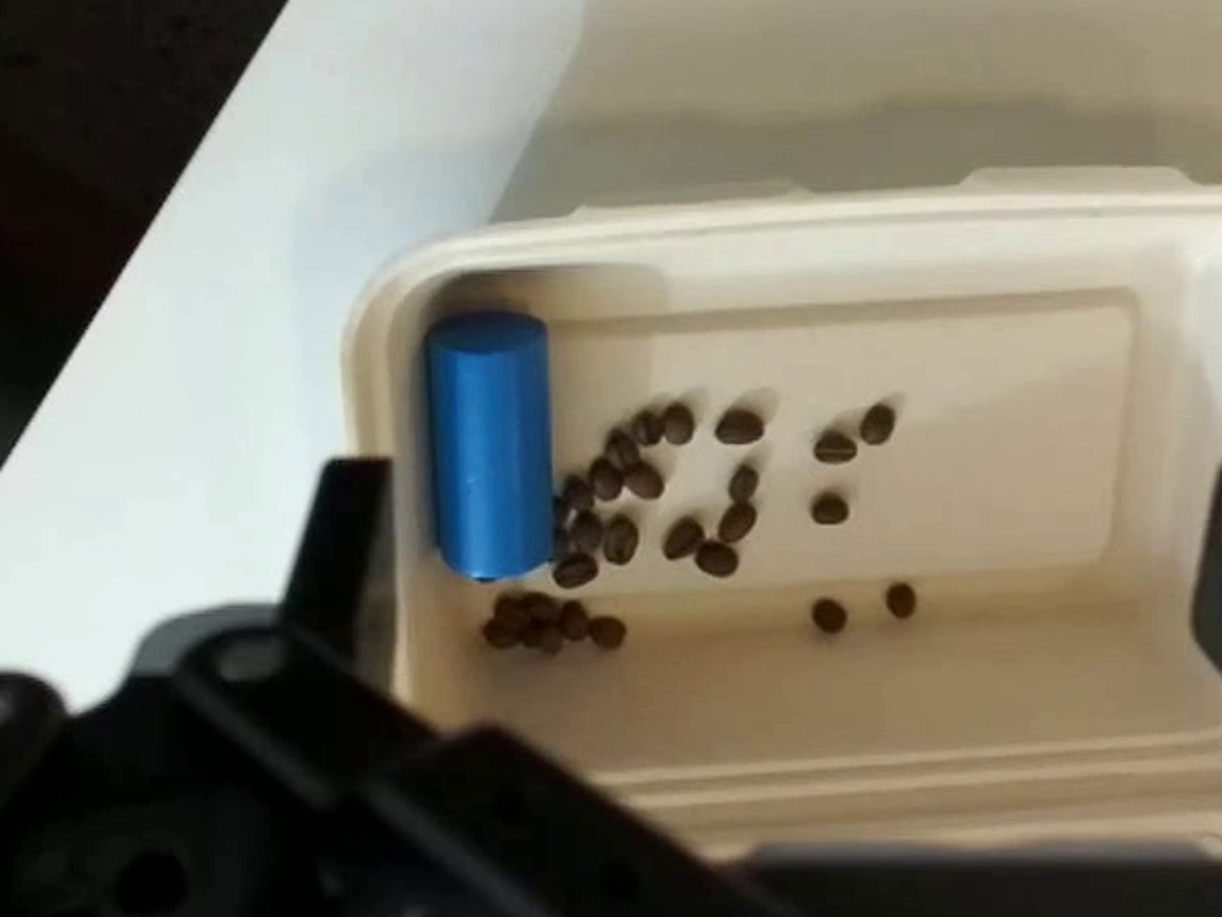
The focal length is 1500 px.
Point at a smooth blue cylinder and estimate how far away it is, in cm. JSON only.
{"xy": [486, 346], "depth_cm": 35.2}
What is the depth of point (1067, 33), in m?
0.363
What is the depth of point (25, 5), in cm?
110.5
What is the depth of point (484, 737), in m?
0.098
